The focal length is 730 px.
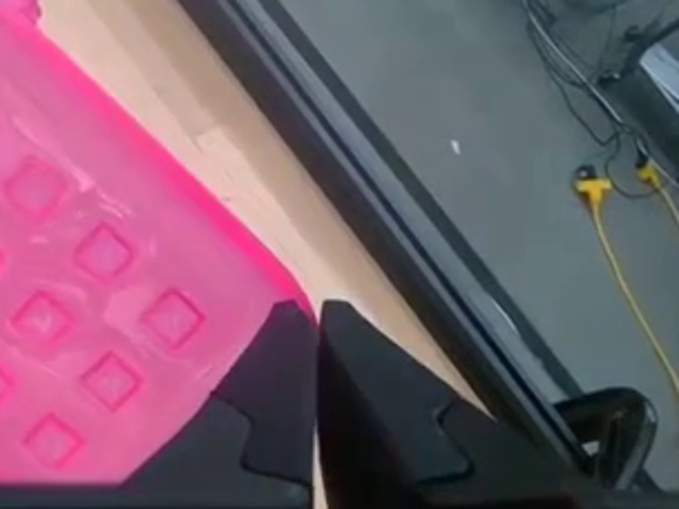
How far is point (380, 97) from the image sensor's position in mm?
2065

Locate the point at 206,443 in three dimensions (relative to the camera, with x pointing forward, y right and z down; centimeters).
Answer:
(6.6, -1.2, 1.7)

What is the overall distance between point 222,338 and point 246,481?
0.236 feet

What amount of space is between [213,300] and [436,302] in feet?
0.850

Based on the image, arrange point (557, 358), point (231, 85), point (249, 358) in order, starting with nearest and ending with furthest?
1. point (249, 358)
2. point (231, 85)
3. point (557, 358)

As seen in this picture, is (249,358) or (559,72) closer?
(249,358)

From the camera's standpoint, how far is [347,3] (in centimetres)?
215.2

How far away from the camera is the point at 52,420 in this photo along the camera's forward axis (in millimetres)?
132

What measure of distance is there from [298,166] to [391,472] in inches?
12.25

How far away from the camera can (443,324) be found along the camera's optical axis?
38.1cm

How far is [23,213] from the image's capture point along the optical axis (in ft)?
0.418

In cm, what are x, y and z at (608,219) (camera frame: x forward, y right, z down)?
(261.0, 90.2, -12.1)

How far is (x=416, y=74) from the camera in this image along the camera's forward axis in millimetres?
2234

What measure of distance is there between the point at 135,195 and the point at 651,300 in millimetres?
2651

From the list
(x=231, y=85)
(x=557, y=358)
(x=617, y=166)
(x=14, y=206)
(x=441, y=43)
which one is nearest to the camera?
(x=14, y=206)

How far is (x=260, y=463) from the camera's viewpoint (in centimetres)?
6.3

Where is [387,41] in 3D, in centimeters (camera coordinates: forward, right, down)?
(221.1, 13.9, -64.6)

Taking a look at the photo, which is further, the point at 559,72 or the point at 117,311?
the point at 559,72

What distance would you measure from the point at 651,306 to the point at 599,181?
0.446 meters

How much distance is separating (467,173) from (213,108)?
189.0cm

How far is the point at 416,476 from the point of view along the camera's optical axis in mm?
64

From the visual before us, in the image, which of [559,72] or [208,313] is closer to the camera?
[208,313]

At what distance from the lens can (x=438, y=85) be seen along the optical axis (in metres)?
2.286
